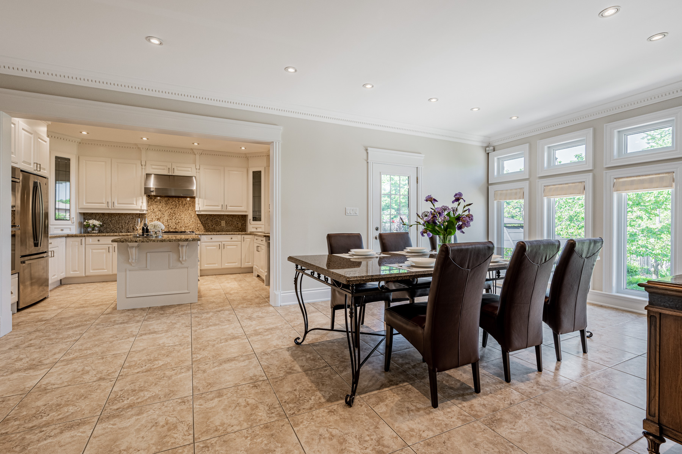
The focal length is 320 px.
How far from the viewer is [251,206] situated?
6637mm

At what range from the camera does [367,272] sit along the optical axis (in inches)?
72.5

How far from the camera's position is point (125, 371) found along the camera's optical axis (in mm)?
2240

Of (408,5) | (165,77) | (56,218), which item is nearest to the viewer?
(408,5)

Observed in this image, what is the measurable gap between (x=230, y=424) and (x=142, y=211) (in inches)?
222

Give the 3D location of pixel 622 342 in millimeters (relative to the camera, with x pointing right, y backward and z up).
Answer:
(2459, -2779, -1007)

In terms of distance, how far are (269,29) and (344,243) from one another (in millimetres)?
1985

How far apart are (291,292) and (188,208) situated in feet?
12.5

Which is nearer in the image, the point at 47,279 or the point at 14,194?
the point at 14,194

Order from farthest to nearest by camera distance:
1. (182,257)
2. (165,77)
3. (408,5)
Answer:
1. (182,257)
2. (165,77)
3. (408,5)

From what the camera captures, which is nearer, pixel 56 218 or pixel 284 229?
pixel 284 229

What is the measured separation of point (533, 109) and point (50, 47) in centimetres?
530

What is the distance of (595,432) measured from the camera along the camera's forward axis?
1.57 m

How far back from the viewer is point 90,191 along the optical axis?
5656 mm

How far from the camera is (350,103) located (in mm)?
4090

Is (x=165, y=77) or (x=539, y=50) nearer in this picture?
(x=539, y=50)

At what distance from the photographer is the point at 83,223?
227 inches

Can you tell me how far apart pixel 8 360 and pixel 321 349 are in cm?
237

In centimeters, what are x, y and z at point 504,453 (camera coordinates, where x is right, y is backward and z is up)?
(74, -143, -102)

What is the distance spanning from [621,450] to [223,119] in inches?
165

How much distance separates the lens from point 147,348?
8.73ft

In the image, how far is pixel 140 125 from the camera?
340cm

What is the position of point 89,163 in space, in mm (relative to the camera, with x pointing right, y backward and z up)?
(-4445, -5621, 1114)
